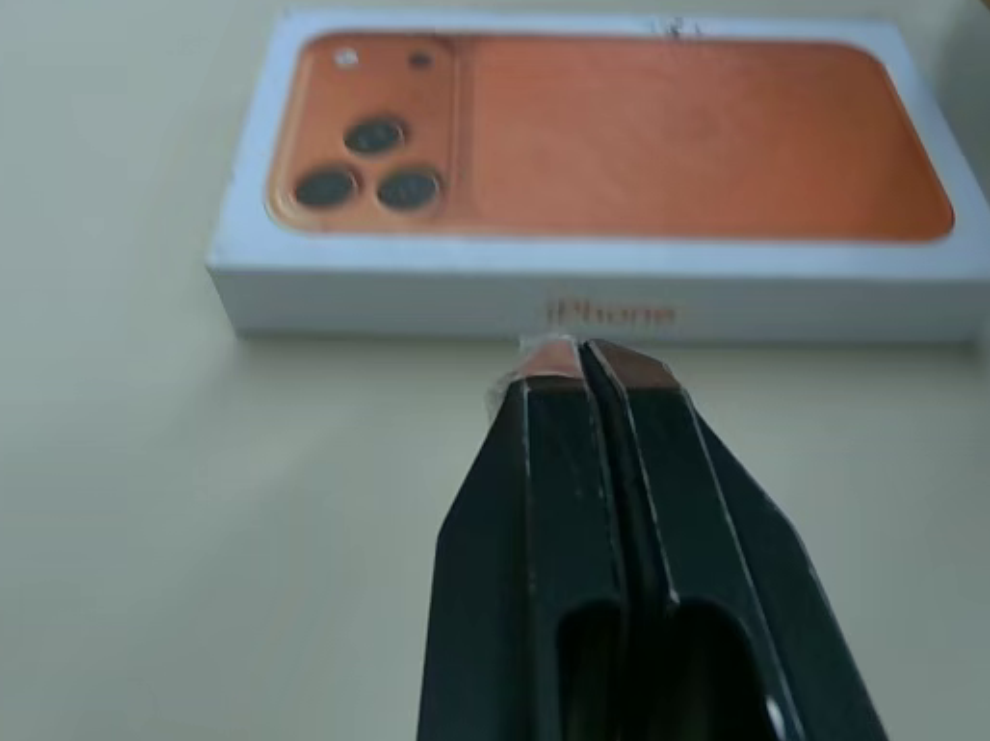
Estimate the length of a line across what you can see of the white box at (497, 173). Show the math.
True size ≈ 16.8 cm
Opposite edges: (233, 170), (974, 181)
Size in the image = sqrt((974 - 233)^2 + (181 - 170)^2) = 741 px
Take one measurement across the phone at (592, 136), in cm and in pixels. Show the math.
True size ≈ 15.1 cm
Opposite edges: (282, 131), (920, 142)
Size in the image = sqrt((920 - 282)^2 + (142 - 131)^2) = 638 px
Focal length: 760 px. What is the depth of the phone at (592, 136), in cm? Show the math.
Depth = focal length * true size / size in the image = 760 * 15.1 / 638 = 18.0 cm
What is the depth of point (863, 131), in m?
0.182
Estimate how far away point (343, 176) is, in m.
0.167
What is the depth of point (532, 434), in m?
0.070
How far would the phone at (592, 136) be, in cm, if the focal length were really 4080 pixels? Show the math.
Depth = focal length * true size / size in the image = 4080 * 15.1 / 638 = 96.6 cm
